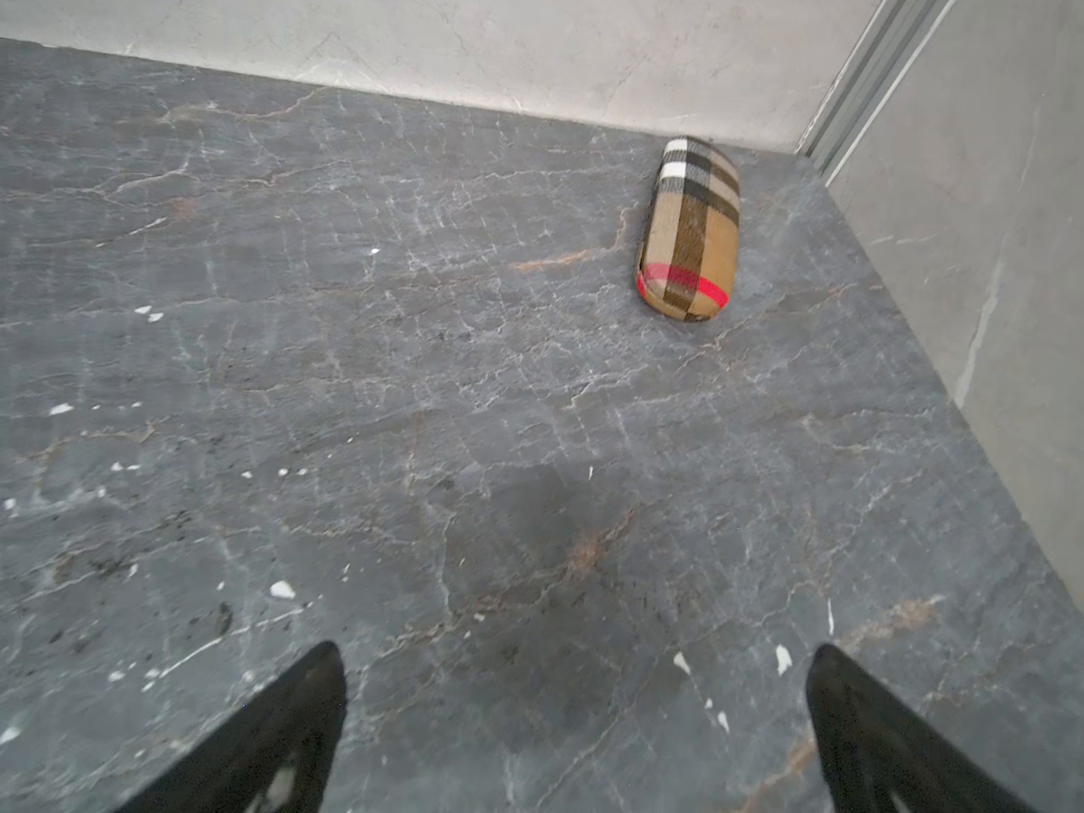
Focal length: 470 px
**Where in the image can you see the case? It may not be in the frame, in which case answer None.**
<691, 229>

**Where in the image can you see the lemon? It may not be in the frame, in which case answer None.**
None

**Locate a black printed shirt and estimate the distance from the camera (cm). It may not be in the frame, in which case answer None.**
None

